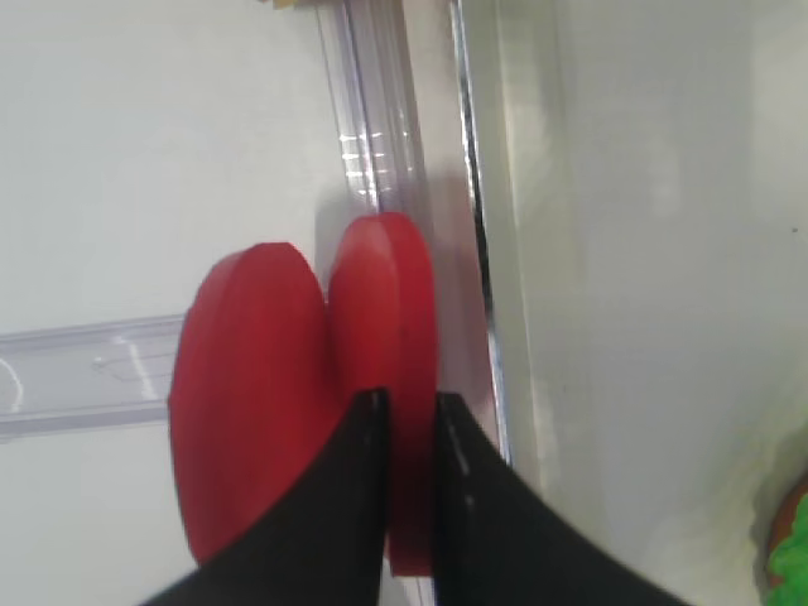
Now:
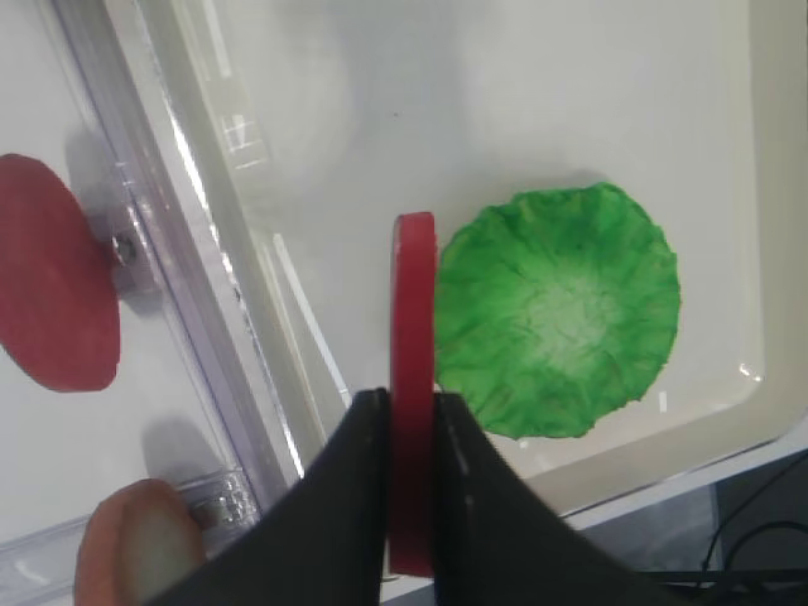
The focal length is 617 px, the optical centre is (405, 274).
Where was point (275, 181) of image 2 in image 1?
[583, 294]
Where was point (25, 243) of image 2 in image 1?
[255, 383]
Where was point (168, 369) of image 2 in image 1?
hidden
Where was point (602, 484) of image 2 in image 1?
out of view
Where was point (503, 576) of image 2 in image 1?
on the gripper
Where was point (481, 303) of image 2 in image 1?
out of view
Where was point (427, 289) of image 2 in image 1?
moved
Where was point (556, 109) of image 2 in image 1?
out of view
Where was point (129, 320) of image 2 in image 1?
hidden
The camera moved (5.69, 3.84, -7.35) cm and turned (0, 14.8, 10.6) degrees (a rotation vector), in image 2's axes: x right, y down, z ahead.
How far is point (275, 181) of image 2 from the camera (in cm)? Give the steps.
Same point in image 1: (583, 294)
Lens distortion: small
With the camera's turn undone = (583, 294) rotated by (0, -14.8, -10.6) degrees = (420, 276)
Parallax in x = 420 - 275 = 145 px
Pixels from centre = 420 - 405 = 15 px
Depth = (focal length * move right - pixels from centre * move ahead) / parallax = (617 * 5.69 - 15 * (-7.35)) / 145 = (3510.73 - (-110.25)) / 145 = 3620.98 / 145 = 25.0 cm
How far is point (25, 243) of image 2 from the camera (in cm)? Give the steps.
Same point in image 1: (255, 383)
Lens distortion: small
With the camera's turn undone = (255, 383) rotated by (0, -14.8, -10.6) degrees = (98, 438)
Parallax in y = 438 - 243 = 195 px
Pixels from centre = 438 - 274 = 164 px
Depth = (focal length * move down - pixels from centre * move ahead) / parallax = (617 * 3.84 - 164 * (-7.35)) / 195 = (2369.28 - (-1205.4)) / 195 = 3574.68 / 195 = 18.3 cm
